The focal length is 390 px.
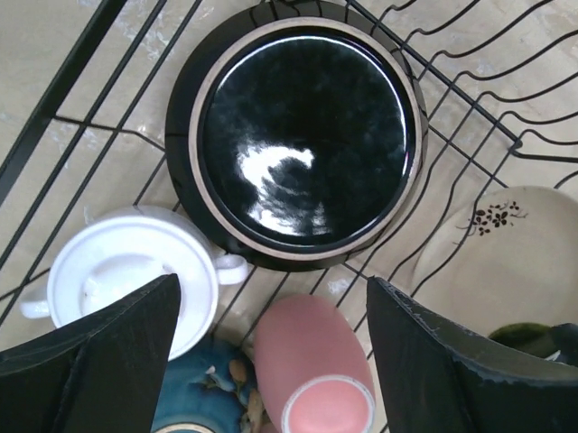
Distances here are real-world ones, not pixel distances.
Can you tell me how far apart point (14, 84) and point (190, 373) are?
0.244m

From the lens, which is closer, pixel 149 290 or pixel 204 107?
pixel 149 290

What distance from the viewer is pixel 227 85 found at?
10.26 inches

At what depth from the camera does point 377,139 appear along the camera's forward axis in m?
0.287

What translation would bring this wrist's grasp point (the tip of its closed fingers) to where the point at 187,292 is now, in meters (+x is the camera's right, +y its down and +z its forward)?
(-0.061, 0.026, 0.110)

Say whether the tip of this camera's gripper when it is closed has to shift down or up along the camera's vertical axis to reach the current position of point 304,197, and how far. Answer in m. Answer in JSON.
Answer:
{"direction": "up", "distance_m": 0.039}

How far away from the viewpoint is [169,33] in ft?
0.957

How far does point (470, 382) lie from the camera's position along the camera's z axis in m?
0.063

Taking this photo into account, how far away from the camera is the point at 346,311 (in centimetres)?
36.1

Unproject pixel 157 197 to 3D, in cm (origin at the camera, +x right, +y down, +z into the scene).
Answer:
(-10.5, -1.6, 31.2)

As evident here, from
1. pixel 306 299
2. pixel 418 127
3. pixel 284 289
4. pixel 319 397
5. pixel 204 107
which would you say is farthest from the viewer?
pixel 284 289

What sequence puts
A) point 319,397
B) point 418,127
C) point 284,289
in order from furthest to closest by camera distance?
point 284,289
point 418,127
point 319,397

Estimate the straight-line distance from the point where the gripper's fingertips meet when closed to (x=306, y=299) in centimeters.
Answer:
17.7

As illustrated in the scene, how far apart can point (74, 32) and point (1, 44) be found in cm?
5.0

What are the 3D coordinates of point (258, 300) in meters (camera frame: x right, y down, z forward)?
(-0.026, 0.074, 0.341)

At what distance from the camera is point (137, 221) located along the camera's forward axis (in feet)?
0.799

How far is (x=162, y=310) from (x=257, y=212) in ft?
0.525

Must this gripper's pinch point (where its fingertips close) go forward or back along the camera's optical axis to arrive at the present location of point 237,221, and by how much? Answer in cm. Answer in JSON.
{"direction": "forward", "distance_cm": 13.1}

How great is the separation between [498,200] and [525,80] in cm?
11.9

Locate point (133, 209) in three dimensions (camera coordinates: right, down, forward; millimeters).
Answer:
(-106, -5, 264)

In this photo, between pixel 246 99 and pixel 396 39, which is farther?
pixel 396 39

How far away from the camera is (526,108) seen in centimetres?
35.4

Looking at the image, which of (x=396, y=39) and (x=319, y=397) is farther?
(x=396, y=39)

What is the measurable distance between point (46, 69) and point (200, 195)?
14.7 cm

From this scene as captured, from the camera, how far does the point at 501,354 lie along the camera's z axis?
7.5 cm

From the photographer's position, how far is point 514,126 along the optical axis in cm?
35.6

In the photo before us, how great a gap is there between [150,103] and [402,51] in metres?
0.208
